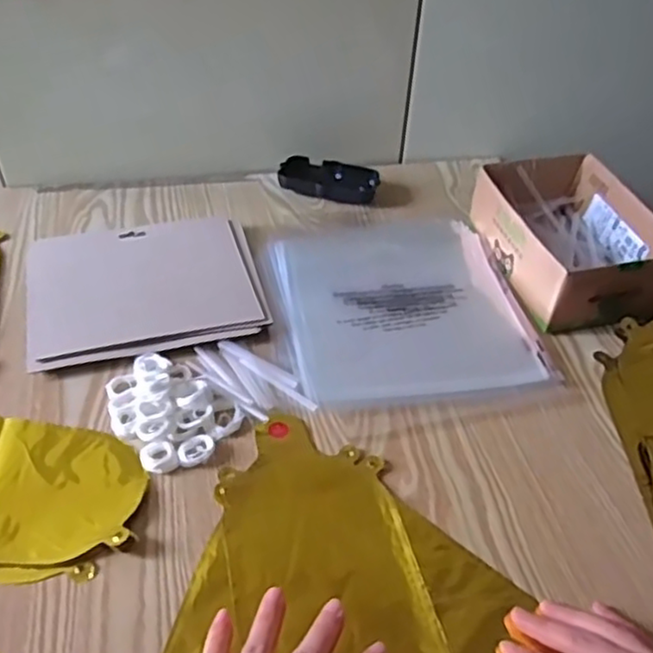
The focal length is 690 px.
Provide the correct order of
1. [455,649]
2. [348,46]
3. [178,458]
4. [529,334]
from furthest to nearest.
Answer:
[348,46], [529,334], [178,458], [455,649]

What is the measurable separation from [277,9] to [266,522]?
528 millimetres

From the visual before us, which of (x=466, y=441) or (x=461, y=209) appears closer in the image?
(x=466, y=441)

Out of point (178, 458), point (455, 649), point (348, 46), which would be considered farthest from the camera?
point (348, 46)

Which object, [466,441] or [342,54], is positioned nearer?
[466,441]

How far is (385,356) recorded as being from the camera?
601 millimetres

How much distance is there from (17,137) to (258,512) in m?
0.498

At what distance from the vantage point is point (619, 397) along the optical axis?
0.731 m

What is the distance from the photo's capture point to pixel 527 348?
611 mm

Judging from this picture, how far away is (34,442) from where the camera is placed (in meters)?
0.511

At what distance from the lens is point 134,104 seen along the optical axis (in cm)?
76.1

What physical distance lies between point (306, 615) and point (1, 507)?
225mm

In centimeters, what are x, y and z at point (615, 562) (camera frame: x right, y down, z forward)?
(19.6, 16.1, 46.9)

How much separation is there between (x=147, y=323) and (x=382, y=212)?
31.0 centimetres

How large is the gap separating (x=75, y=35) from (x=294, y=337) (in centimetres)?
38.0

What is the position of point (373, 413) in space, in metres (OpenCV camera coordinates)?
(0.038, 0.071, 0.557)

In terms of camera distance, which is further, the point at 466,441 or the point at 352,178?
the point at 352,178

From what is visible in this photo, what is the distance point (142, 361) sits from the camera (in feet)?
1.870

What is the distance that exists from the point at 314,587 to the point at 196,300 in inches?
11.47

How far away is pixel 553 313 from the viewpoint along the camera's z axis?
616mm

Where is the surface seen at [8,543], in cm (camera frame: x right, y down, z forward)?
(-21.3, 14.6, 45.1)

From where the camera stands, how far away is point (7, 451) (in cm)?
50.5

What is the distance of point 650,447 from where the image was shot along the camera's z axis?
53.6 cm
